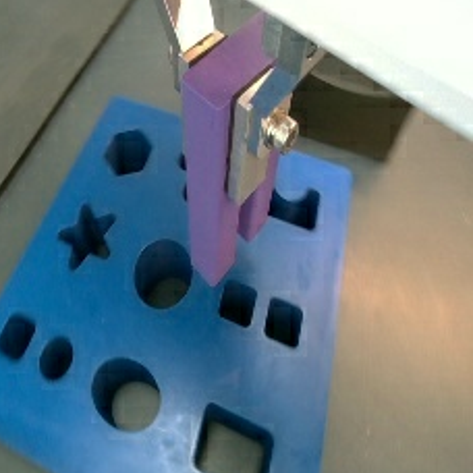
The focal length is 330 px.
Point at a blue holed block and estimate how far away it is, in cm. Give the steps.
Position in the image: (106, 295)
Edges: (20, 267), (330, 365)
Apparent size = sqrt((330 - 20)**2 + (365 - 267)**2) = 325 px
Actual size ~ 22.6 cm
Distance = focal length * actual size / apparent size = 330 * 22.6 / 325 = 22.9 cm
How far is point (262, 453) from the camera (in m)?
0.23
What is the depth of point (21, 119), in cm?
35.2
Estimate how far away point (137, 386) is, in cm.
25.1
